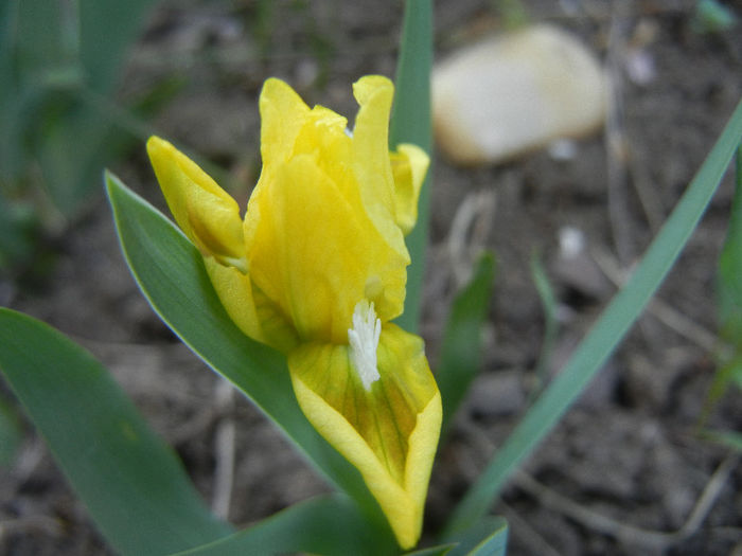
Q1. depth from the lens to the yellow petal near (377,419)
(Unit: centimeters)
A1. 13

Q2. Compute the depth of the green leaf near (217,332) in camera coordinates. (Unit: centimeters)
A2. 13

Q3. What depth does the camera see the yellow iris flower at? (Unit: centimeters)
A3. 13

